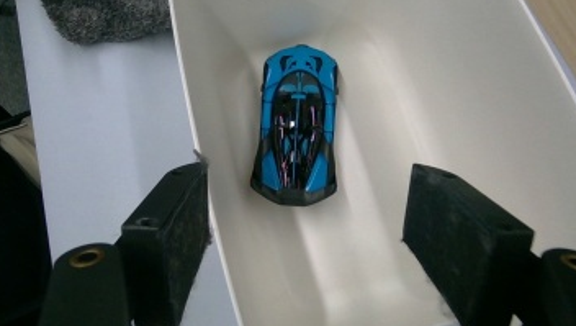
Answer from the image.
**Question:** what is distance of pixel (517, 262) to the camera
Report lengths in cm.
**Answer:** 7.2 centimetres.

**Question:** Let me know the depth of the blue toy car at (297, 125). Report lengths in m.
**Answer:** 0.295 metres.

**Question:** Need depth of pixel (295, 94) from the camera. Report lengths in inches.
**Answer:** 12.1 inches.

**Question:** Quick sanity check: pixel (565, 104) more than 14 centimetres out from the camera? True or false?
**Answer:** True.

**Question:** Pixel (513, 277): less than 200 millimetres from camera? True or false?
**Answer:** True.

